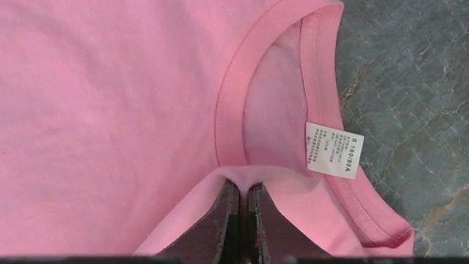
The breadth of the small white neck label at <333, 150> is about 37 mm.
